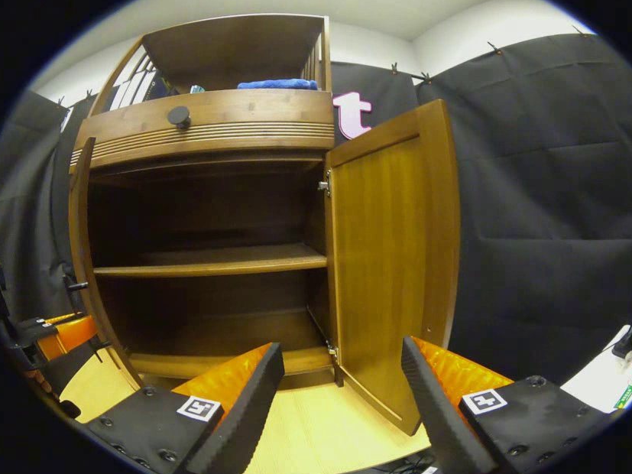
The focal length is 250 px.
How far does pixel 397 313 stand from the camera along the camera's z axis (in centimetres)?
28.4

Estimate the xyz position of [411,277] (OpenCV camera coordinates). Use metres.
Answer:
(0.106, 0.051, 0.255)

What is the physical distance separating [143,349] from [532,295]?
4.365ft

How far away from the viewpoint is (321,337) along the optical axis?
659 mm

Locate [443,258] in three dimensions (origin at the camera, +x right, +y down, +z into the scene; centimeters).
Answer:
(11.9, 2.3, 20.6)

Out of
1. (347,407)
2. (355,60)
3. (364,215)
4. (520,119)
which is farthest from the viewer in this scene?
(355,60)

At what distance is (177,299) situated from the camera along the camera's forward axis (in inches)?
30.45

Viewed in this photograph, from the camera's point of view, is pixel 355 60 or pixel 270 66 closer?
pixel 270 66

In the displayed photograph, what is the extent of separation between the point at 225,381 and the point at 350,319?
14.09 inches

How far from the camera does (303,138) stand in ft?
1.386

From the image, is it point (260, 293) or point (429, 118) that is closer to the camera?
point (429, 118)

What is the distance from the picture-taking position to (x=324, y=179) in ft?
1.525

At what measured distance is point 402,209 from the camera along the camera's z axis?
10.27 inches

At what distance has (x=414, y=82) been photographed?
106.6cm

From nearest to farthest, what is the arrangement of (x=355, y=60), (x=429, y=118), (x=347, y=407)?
(x=429, y=118) < (x=347, y=407) < (x=355, y=60)

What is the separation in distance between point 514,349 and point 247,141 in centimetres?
123.6

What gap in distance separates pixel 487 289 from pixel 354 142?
0.928 m

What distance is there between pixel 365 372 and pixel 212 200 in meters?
0.731

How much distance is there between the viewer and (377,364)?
13.34 inches

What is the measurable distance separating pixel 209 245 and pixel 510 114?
1.318m

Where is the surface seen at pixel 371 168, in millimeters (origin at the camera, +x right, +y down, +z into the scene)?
(73, -105, 312)

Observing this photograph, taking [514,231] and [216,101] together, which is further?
[514,231]

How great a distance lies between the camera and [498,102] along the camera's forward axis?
679mm
